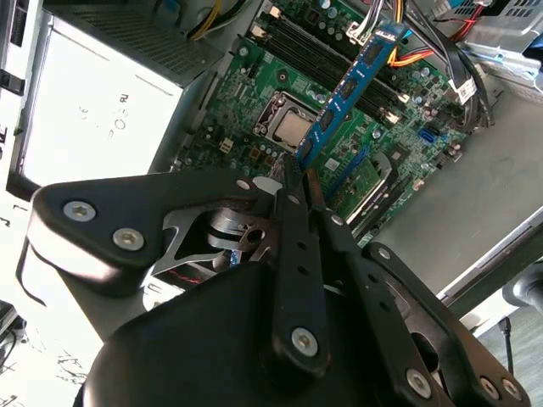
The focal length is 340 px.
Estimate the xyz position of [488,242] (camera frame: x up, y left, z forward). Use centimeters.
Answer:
(-3.3, -17.3, 26.4)

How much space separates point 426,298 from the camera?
0.348 ft

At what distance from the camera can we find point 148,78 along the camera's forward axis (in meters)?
0.194

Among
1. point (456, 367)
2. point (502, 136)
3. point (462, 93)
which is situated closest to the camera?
point (456, 367)

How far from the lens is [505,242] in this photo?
229 mm

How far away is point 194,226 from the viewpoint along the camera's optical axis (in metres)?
0.111

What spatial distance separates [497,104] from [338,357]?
35.0 cm

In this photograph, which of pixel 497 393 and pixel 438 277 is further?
pixel 438 277

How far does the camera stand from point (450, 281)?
25.7cm

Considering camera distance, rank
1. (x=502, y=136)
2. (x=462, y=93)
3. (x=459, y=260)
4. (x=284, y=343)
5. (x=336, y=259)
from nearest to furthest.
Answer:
1. (x=284, y=343)
2. (x=336, y=259)
3. (x=462, y=93)
4. (x=459, y=260)
5. (x=502, y=136)

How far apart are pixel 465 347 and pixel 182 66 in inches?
8.71

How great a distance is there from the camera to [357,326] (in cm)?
8.3

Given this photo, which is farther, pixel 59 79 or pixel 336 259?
pixel 59 79

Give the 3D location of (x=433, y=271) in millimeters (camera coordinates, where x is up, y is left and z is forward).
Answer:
(-65, -149, 304)

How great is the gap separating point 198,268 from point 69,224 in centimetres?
20.2

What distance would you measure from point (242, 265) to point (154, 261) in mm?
24

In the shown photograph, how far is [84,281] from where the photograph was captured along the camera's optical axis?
72 millimetres

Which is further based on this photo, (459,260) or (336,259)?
(459,260)

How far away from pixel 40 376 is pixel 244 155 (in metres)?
2.198

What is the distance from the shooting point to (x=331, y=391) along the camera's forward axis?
0.065 m

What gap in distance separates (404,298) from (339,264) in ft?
0.081

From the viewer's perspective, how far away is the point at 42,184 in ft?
0.765

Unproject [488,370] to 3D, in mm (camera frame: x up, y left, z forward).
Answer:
(-44, -56, 86)
